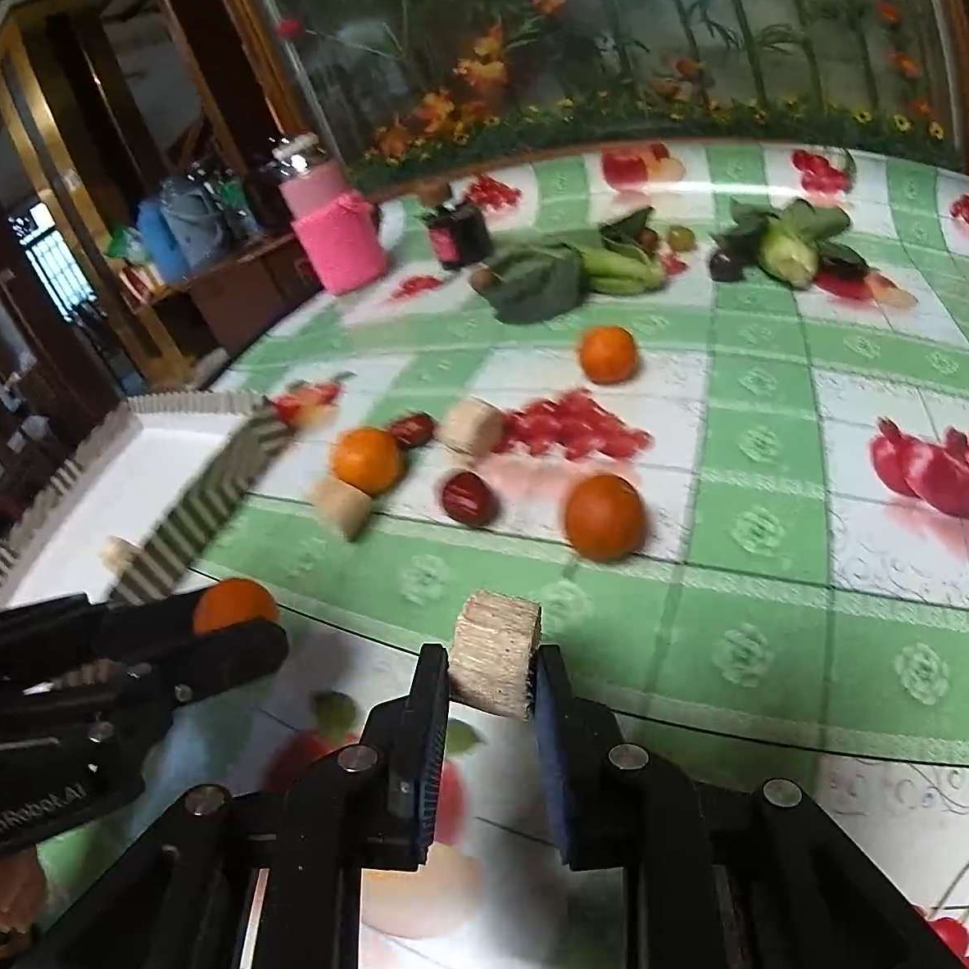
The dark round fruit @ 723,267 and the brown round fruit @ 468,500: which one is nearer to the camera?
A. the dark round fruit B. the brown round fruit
B
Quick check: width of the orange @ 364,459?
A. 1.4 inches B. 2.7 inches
A
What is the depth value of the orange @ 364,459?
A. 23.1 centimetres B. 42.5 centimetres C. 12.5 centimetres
A
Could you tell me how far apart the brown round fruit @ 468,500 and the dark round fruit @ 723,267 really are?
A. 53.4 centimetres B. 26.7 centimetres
B
